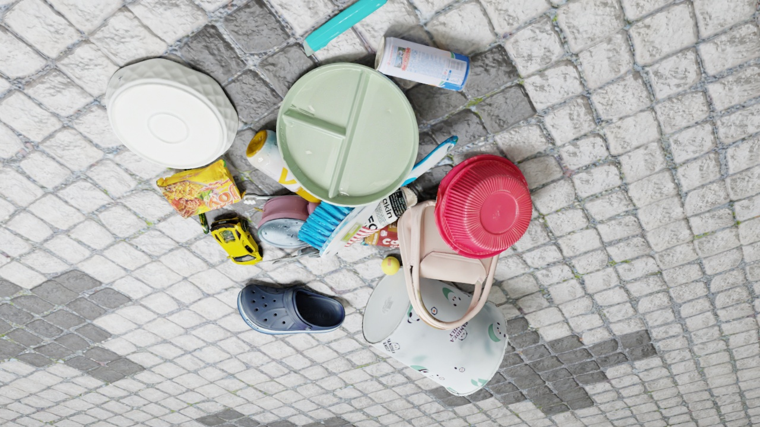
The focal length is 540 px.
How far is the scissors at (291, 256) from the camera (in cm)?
113.9
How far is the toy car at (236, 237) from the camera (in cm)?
111.5
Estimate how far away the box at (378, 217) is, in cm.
99.5
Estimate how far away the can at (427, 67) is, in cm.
80.3
